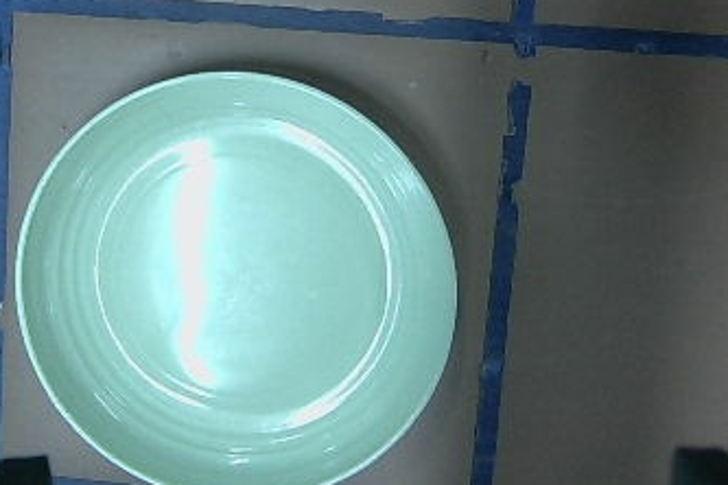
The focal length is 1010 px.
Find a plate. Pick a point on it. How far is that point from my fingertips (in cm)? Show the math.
Where the fingertips would meet: pixel (353, 475), depth ≈ 16.0 cm
Plate: pixel (226, 285), depth ≈ 48.2 cm
Ahead = object depth - fingertip depth = 48.2 - 16.0 = 32.2 cm
Right of the fingertips ≈ -3.7 cm
Down from the fingertips ≈ 2.6 cm
Straight-line distance = √(ahead² + right² + down²) = √(32.2² + (-3.7)² + 2.6²) = 32.5 cm
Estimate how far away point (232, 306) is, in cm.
48.3
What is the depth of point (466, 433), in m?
0.49
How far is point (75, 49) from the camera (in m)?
0.48
